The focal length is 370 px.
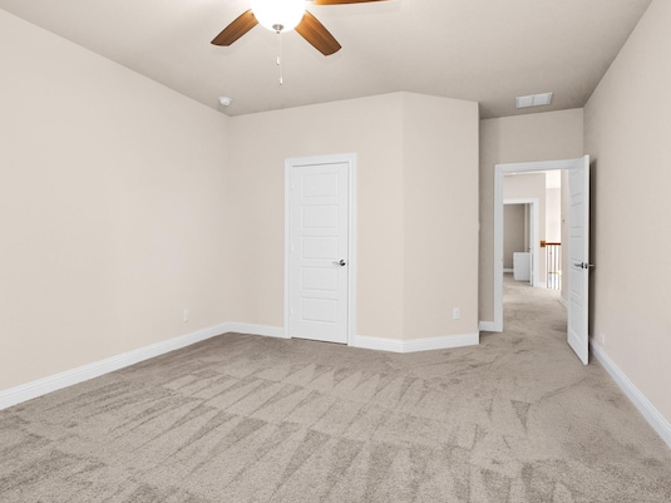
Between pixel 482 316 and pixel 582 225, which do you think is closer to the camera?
pixel 582 225

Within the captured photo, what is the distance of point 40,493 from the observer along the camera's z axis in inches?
71.4

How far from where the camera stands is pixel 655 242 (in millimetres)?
2336

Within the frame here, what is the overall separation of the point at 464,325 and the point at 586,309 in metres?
1.20

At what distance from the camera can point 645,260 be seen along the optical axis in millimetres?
2494

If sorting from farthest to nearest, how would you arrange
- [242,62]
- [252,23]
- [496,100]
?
1. [496,100]
2. [242,62]
3. [252,23]

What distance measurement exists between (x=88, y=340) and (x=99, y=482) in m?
1.69

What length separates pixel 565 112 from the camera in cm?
451

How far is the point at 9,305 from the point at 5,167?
3.22ft

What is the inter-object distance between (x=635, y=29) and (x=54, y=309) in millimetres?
4896

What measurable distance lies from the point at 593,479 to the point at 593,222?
2.82 metres

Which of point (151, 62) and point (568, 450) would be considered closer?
point (568, 450)

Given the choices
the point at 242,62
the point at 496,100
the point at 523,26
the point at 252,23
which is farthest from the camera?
the point at 496,100

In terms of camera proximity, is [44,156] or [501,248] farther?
[501,248]

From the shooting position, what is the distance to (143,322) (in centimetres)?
375

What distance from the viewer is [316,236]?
4.43 metres

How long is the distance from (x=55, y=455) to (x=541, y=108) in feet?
17.9

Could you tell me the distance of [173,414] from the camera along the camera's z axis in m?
2.59

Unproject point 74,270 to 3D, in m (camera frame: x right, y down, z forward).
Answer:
(-2.16, 0.15, 3.13)

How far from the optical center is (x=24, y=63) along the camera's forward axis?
278 cm

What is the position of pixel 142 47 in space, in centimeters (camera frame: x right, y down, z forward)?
(-161, -171, 311)

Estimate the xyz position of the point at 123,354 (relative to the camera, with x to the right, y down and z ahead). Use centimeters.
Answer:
(-198, 96, 354)

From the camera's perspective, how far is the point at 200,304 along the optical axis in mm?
4458
